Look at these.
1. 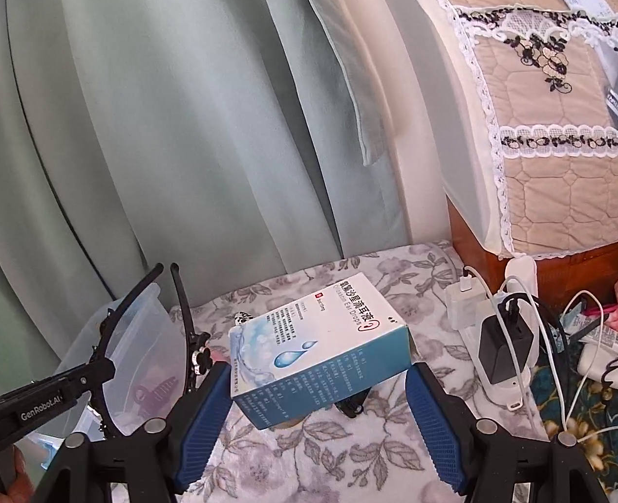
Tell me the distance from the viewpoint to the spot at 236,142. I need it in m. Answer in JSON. {"value_m": 0.434}
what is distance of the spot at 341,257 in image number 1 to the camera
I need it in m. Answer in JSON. {"value_m": 0.582}
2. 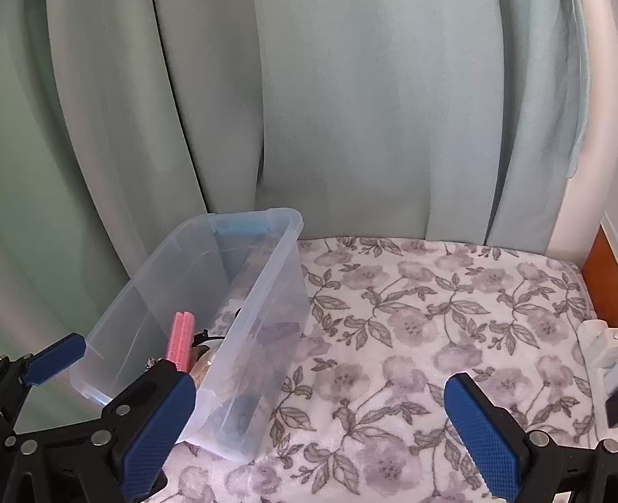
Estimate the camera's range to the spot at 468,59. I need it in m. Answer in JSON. {"value_m": 0.271}
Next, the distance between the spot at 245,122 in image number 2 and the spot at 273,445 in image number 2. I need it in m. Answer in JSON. {"value_m": 0.452}
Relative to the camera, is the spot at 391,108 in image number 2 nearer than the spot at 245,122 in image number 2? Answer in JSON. {"value": true}
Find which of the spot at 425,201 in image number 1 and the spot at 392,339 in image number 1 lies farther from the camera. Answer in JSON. {"value": "spot at 425,201 in image number 1"}
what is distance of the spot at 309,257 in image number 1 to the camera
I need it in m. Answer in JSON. {"value_m": 0.574}
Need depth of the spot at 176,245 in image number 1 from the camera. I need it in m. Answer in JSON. {"value_m": 0.549}
